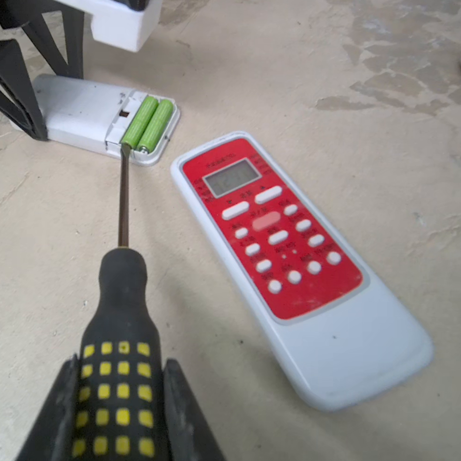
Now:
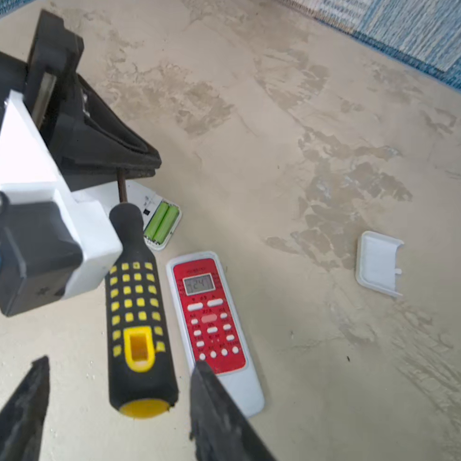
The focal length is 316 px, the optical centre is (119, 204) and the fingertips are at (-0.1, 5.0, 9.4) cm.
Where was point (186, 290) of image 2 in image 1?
[212, 192]
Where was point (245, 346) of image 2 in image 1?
[349, 248]
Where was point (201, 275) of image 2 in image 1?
[232, 165]
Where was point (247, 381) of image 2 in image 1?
[379, 308]
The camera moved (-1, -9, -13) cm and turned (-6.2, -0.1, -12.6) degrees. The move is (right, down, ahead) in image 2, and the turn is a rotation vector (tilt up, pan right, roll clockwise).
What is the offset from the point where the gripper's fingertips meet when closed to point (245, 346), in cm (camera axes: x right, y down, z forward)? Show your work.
In image 1: (349, 248)
Lens distortion: small
Without the rotation = (349, 248) rotated by (6.2, 0.1, 12.6) degrees = (335, 262)
Shift in x = 335 - 245 = 90 px
Pixels from centre = 335 - 119 = 216 px
Depth = (focal length * move right - pixels from centre * move ahead) / shift = (316 * (-1) - 216 * (-13)) / 90 = (-316 - (-2808)) / 90 = 2492 / 90 = 27.7 cm
Right of the camera: about 11.1 cm
Down from the camera: about 11.6 cm
From the fingertips = (right, down, depth) - fingertips = (11.1, 11.6, 27.7) - (-0.1, 5.0, 9.4) = (11.2, 6.6, 18.3) cm
Between the fingers? no
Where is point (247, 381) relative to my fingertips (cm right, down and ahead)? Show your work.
In image 1: (379, 308)
Lens distortion: small
Without the rotation = (379, 308) rotated by (6.2, 0.1, 12.6) degrees = (346, 323)
Shift in x = 346 - 247 = 99 px
Pixels from centre = 346 - 119 = 227 px
Depth = (focal length * move right - pixels from centre * move ahead) / shift = (316 * (-1) - 227 * (-13)) / 99 = (-316 - (-2951)) / 99 = 2635 / 99 = 26.6 cm
Right of the camera: about 10.8 cm
Down from the camera: about 13.9 cm
From the fingertips = (right, down, depth) - fingertips = (10.8, 13.9, 26.6) - (-0.1, 5.0, 9.4) = (10.9, 8.9, 17.2) cm
Between the fingers? no
